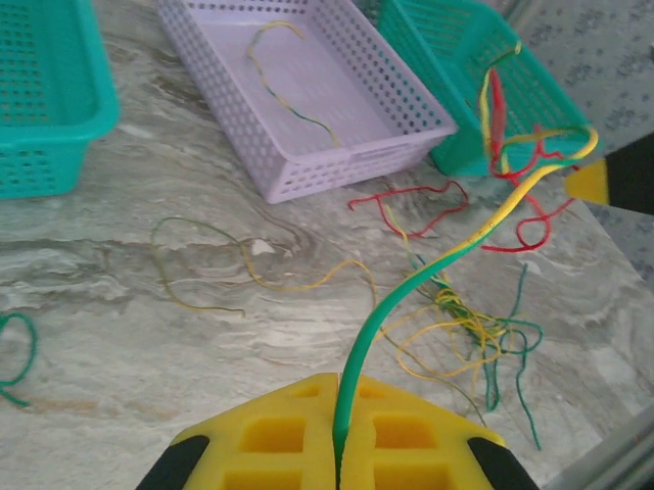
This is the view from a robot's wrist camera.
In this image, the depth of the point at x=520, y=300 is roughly 487mm.
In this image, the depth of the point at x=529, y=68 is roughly 657mm.
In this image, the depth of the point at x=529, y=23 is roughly 790mm.
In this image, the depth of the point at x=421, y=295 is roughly 433mm.
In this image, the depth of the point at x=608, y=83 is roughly 690mm.
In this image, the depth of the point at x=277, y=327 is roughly 352mm.
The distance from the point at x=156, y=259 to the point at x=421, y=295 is 266mm.
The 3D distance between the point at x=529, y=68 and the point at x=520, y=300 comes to 409mm.
